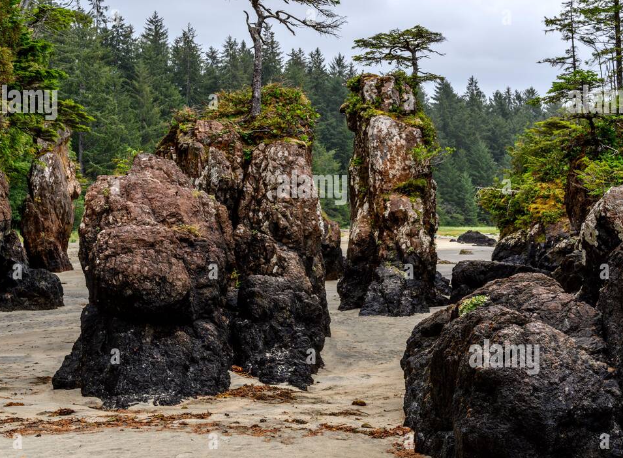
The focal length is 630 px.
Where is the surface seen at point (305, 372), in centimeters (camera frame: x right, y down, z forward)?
(-11, 264, 1175)

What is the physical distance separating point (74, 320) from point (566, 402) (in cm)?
1545

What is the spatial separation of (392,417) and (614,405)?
12.9 ft

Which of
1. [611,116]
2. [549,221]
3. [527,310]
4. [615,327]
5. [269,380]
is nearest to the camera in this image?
[615,327]

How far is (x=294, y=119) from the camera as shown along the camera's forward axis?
1829 cm

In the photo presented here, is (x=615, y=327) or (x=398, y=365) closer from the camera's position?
(x=615, y=327)

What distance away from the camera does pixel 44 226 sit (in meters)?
29.0

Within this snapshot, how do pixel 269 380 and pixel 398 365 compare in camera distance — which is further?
pixel 398 365

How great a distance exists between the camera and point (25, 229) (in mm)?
28542

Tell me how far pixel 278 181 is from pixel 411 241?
8.21 metres

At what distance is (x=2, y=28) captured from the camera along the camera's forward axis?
871 inches

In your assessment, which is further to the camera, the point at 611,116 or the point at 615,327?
the point at 611,116

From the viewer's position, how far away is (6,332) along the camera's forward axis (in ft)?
51.9

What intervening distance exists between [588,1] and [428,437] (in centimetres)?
3579

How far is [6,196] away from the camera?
74.0ft

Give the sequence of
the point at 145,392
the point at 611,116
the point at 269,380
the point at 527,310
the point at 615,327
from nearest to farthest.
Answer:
the point at 615,327
the point at 527,310
the point at 145,392
the point at 269,380
the point at 611,116

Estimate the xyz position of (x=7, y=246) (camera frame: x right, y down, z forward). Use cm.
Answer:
(-1033, 61, 2155)

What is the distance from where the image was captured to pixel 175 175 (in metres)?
12.3

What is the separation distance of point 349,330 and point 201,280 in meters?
8.12

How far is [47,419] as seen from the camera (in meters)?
7.97

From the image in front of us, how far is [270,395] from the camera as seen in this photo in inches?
402

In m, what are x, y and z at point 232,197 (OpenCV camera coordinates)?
(-1.95, -0.78, 15.68)

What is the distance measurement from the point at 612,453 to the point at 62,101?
26.4m
